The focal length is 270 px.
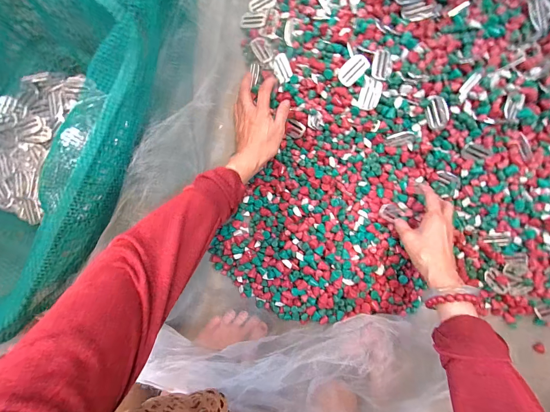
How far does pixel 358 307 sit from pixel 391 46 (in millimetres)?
412

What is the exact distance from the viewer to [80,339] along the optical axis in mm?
163

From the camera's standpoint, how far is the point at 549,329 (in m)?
0.46

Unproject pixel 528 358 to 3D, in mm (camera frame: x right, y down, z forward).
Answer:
(435, 264, 462)

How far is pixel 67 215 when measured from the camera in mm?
316

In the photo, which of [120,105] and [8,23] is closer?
[120,105]

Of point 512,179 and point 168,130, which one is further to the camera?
point 512,179

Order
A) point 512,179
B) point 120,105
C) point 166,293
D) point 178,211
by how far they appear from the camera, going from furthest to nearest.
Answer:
point 512,179
point 120,105
point 178,211
point 166,293

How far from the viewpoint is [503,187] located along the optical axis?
430mm

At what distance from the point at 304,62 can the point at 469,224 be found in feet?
1.26

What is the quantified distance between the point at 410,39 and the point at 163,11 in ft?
1.11

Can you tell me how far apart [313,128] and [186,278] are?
0.31 m

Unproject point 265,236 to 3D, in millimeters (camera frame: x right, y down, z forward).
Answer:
(-17, 53, 459)

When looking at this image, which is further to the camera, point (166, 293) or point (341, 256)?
point (341, 256)

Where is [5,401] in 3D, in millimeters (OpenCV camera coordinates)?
(-125, 90, 124)

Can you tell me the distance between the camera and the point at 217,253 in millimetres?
462

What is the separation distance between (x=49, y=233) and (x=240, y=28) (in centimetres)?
42.6

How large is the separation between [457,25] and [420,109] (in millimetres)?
119

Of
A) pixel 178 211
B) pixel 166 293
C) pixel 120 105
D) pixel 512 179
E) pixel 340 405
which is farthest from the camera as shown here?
pixel 512 179

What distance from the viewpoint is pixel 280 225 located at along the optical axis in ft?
1.48

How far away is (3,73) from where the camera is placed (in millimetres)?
466

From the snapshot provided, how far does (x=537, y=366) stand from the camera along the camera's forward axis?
457 millimetres

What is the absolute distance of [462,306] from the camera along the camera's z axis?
12.73 inches
